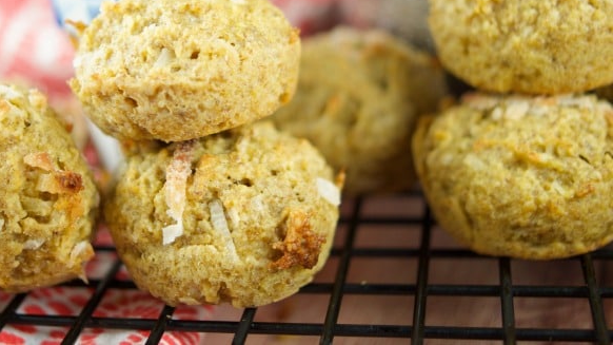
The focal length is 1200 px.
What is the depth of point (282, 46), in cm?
26.2
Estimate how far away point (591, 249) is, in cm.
27.5
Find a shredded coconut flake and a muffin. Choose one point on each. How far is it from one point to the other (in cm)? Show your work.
Shredded coconut flake: at (177, 188), depth ≈ 26.0 cm
Muffin: at (225, 216), depth ≈ 25.9 cm
Offset in the image plane ≈ 1.2 cm
Depth offset = 26.0 - 25.9 = 0.1 cm
Straight-line distance = √(offset in the image plane² + depth offset²) = √(1.2² + 0.1²) = 1.2 cm
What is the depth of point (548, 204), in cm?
26.6
